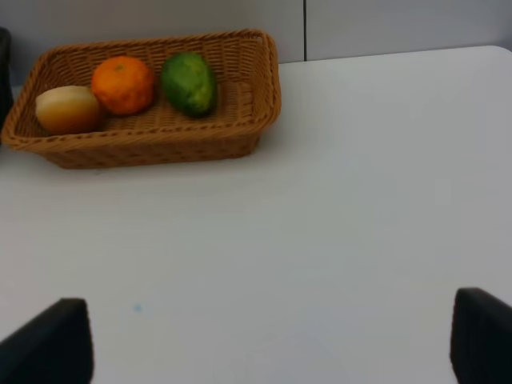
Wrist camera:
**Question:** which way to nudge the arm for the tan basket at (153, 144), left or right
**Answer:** left

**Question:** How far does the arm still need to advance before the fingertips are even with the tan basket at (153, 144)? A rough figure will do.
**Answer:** 375 millimetres

